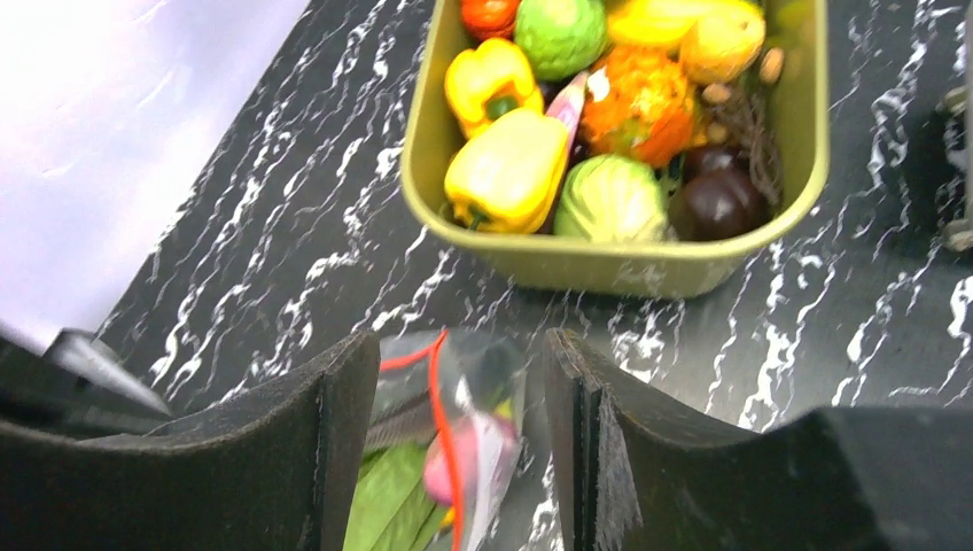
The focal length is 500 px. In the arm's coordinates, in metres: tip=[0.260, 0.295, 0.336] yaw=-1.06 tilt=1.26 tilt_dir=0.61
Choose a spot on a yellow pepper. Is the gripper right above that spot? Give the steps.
Yellow pepper: at (491, 85)
Spot straight below the gripper: (579, 423)
Gap right in the picture: about -0.027 m
Gap up in the picture: about 0.230 m
Picture right, in the arm's axes = (cos(yaw), sin(yaw)) = (cos(-1.06), sin(-1.06)) = (0.489, -0.872)
Picture up, in the arm's axes = (-sin(yaw), cos(yaw)) = (0.872, 0.489)
Move = gap right * picture right + gap up * picture up = -0.027 * (0.489, -0.872) + 0.230 * (0.872, 0.489) = (0.187, 0.136) m
Target = tip + move = (0.260, 0.295) + (0.187, 0.136) = (0.447, 0.431) m
Distance to move = sqrt(0.187^2 + 0.136^2) = 0.231 m
Lined up (within 0.02 m)? 0.231 >= 0.02, so no
